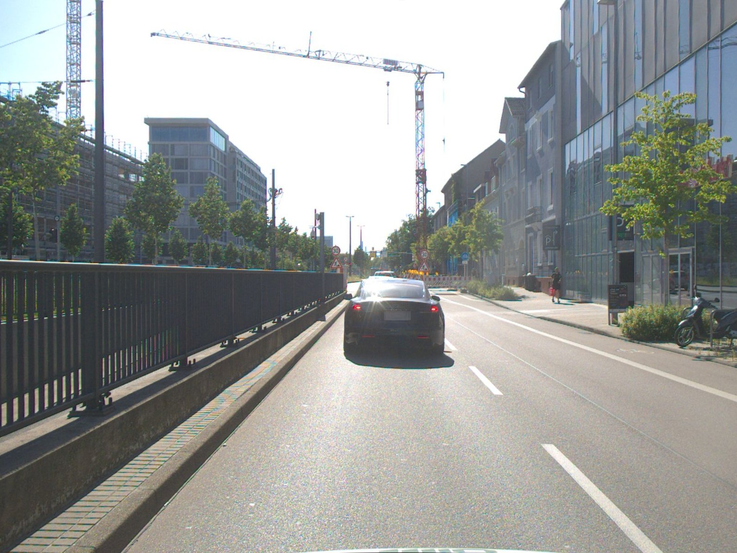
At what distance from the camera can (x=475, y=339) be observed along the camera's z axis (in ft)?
59.4

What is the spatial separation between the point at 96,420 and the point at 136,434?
0.56 metres

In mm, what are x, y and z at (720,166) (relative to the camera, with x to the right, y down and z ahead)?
(11514, -3429, 23896)

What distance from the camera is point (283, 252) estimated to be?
70.1 m

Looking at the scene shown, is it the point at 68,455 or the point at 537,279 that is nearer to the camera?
the point at 68,455

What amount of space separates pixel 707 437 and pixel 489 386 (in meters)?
3.55

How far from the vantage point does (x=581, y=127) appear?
4182 centimetres

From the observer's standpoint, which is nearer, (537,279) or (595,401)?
(595,401)

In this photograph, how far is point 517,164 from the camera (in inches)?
2396

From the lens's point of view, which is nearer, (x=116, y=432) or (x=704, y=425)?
(x=116, y=432)

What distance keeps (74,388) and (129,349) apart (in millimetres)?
1082

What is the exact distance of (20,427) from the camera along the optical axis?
412 cm

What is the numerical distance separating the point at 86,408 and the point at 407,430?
3152 millimetres

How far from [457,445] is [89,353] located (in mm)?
3222

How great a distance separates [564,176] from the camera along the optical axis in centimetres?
4612

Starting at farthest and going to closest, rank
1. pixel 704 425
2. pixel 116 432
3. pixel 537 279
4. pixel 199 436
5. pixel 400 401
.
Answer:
1. pixel 537 279
2. pixel 400 401
3. pixel 704 425
4. pixel 199 436
5. pixel 116 432

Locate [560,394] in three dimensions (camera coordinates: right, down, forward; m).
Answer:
(2.57, 1.50, 9.84)

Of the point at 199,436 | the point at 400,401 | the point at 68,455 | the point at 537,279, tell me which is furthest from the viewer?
the point at 537,279

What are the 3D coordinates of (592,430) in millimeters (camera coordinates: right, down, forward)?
(2288, 1496, 7524)

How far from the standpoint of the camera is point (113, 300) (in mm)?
5607

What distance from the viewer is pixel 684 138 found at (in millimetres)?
18841

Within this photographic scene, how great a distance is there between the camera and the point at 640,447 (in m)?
6.77

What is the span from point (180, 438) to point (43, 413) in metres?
1.87
